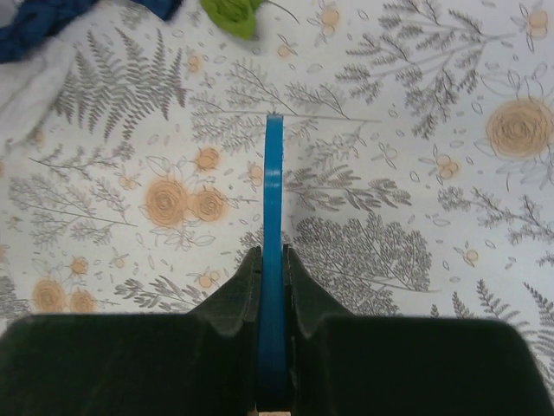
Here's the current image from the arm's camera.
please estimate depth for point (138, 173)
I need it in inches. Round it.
12 in
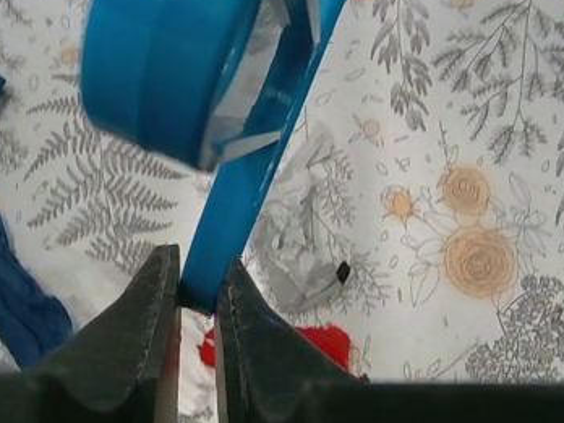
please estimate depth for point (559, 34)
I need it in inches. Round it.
16 in
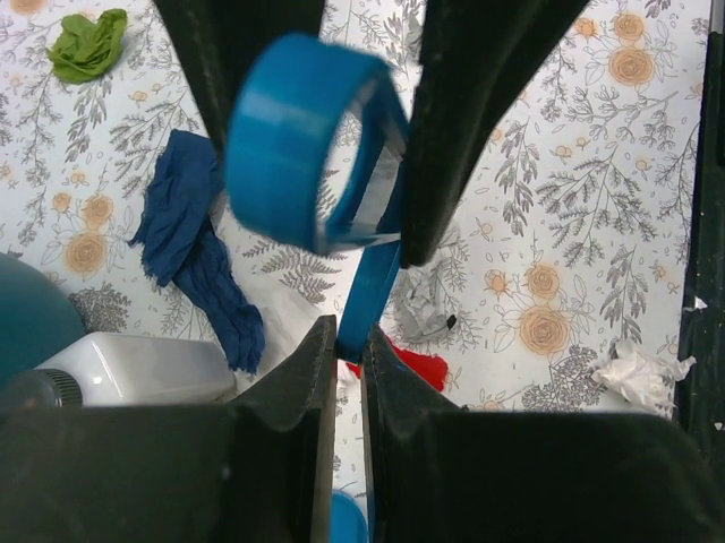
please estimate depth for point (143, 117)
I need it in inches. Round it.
17 in
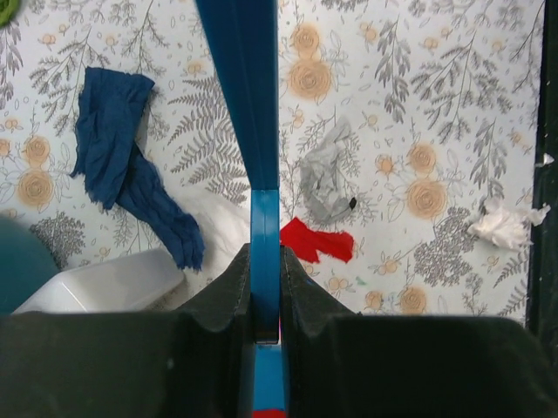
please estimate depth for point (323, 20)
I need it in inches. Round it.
14 in
